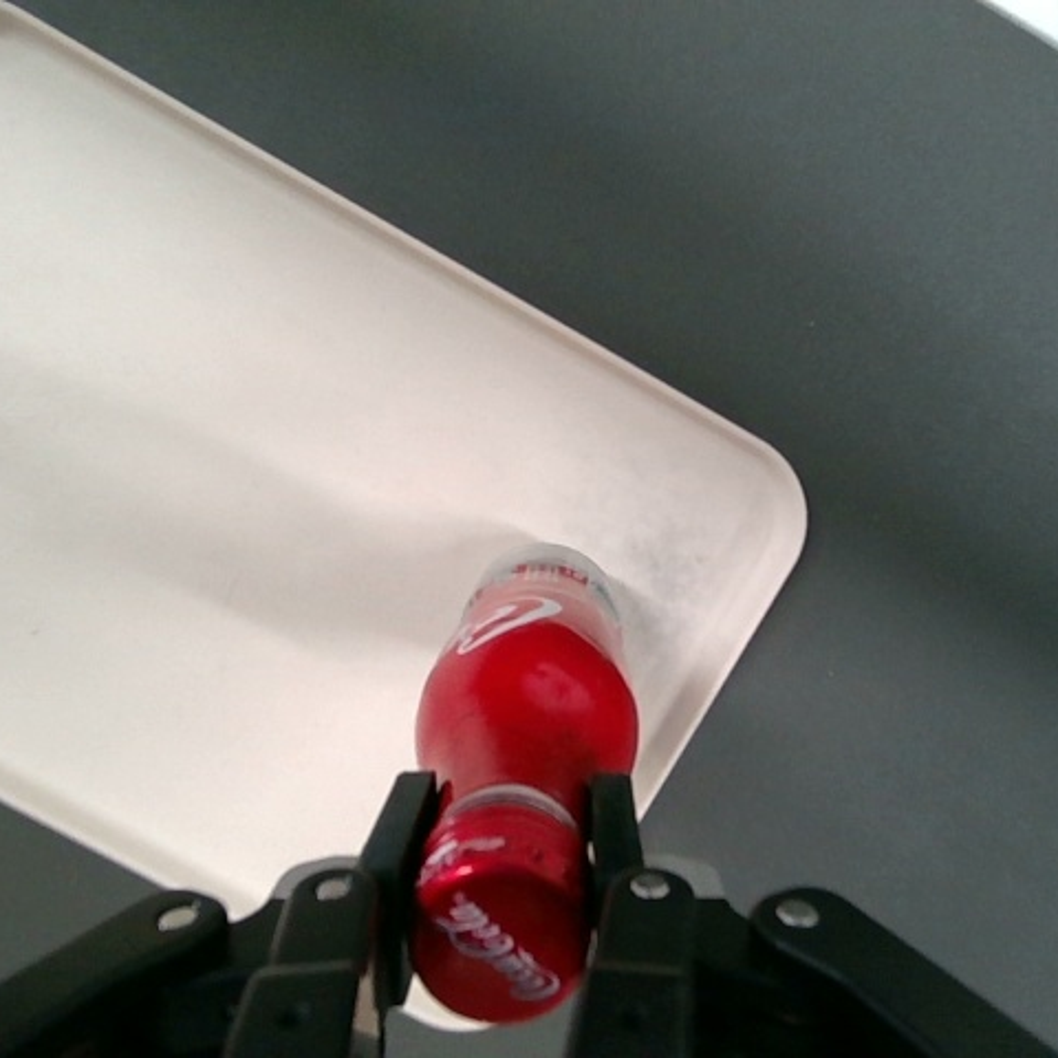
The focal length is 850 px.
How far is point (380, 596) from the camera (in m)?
0.334
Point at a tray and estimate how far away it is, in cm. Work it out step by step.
Location: (195, 441)
Opposite edges: (42, 819), (387, 226)
Apparent span = √((387 − 42)² + (819 − 226)²) = 686 px
Actual span ≈ 27.3 cm
Depth = focal length × actual span ÷ apparent span = 850 × 27.3 ÷ 686 = 33.8 cm
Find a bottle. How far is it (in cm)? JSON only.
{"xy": [527, 710], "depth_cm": 16.2}
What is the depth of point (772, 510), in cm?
33.3
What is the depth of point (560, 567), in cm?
23.3
